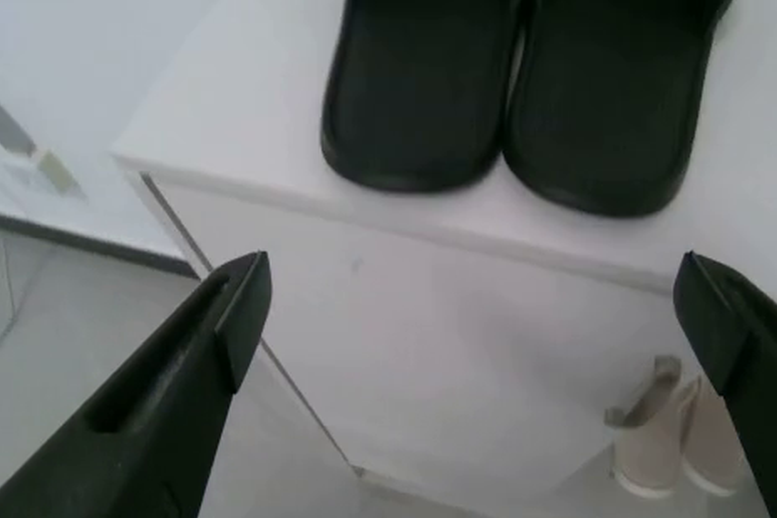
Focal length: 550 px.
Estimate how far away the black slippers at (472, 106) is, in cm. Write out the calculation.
Actual size ~ 16.4 cm
Edges: (325, 106), (699, 106)
Size in pixels = 699 - 325 = 374 px
Depth = focal length * actual size / size in pixels = 550 * 16.4 / 374 = 24.1 cm
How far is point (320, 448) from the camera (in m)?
0.82
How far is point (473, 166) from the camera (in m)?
0.24
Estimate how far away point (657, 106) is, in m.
0.23
